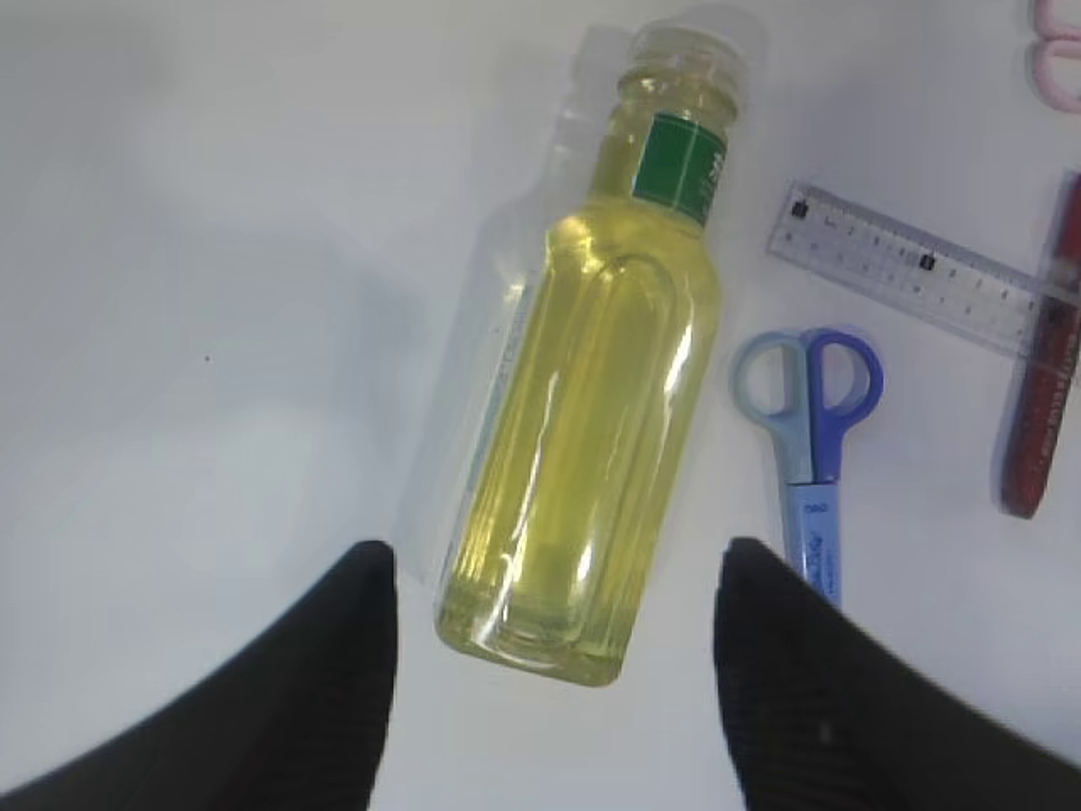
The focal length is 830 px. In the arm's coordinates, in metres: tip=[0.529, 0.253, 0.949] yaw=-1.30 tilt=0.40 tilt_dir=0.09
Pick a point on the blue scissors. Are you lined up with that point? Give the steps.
Blue scissors: pixel (808, 431)
Going straight down, the gripper lands at: (517, 499)
Gap right in the image ~ 0.108 m
Gap up in the image ~ 0.019 m
Image right, in the arm's axes = (cos(yaw), sin(yaw)) = (cos(-1.30), sin(-1.30)) = (0.267, -0.964)
Image up, in the arm's axes = (-sin(yaw), cos(yaw)) = (0.964, 0.267)
Move = gap right * image right + gap up * image up = 0.108 * (0.267, -0.964) + 0.019 * (0.964, 0.267) = (0.047, -0.099) m
Target = tip + move = (0.529, 0.253) + (0.047, -0.099) = (0.576, 0.154) m
Length of the move = sqrt(0.047**2 + (-0.099)**2) = 0.110 m
Lined up (within 0.02 m)? 0.110 >= 0.02, so no
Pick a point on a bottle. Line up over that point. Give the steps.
Bottle: pixel (576, 463)
Going straight down, the gripper lands at: (517, 499)
Gap right in the image ~ 0.017 m
Gap up in the image ~ 0.010 m
Image right, in the arm's axes = (cos(yaw), sin(yaw)) = (cos(-1.30), sin(-1.30)) = (0.267, -0.964)
Image up, in the arm's axes = (-sin(yaw), cos(yaw)) = (0.964, 0.267)
Move = gap right * image right + gap up * image up = 0.017 * (0.267, -0.964) + 0.010 * (0.964, 0.267) = (0.014, -0.014) m
Target = tip + move = (0.529, 0.253) + (0.014, -0.014) = (0.543, 0.239) m
Length of the move = sqrt(0.014**2 + (-0.014)**2) = 0.01980 m
Already lined up (within 0.02 m)? 0.01980 < 0.02, so yes
